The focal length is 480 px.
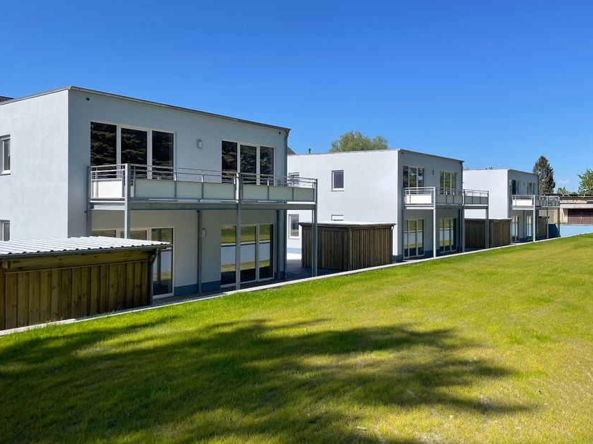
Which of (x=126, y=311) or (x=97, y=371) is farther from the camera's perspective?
(x=126, y=311)

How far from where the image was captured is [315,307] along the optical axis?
10262 millimetres

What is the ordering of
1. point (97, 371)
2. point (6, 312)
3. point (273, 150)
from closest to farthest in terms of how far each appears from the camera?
point (97, 371), point (6, 312), point (273, 150)

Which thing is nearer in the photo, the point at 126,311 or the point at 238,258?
the point at 126,311

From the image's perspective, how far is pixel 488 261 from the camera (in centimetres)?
2043

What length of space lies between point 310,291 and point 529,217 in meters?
32.9

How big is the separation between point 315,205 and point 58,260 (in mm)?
9941

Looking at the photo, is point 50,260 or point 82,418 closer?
point 82,418

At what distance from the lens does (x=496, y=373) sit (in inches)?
240

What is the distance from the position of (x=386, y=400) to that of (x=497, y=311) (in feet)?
19.2

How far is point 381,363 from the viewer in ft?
21.1

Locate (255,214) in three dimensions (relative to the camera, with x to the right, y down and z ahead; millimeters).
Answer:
(-1447, -264, 16995)

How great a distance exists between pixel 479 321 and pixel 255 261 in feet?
31.1

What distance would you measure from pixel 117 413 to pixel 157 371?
3.96 feet

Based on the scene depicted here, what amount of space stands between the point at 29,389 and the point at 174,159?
985 centimetres

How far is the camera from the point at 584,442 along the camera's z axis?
4379 mm

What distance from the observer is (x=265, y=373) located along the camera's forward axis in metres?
5.99

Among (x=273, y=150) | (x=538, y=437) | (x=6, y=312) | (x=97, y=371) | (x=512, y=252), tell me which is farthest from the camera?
(x=512, y=252)

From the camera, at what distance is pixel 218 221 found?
15588 millimetres

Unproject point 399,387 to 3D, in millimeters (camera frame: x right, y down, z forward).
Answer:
(1186, 1900, 5585)

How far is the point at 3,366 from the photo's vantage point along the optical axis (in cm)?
626

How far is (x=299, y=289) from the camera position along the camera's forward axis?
12.8m

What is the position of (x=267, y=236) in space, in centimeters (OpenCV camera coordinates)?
(-106, 53, 1763)
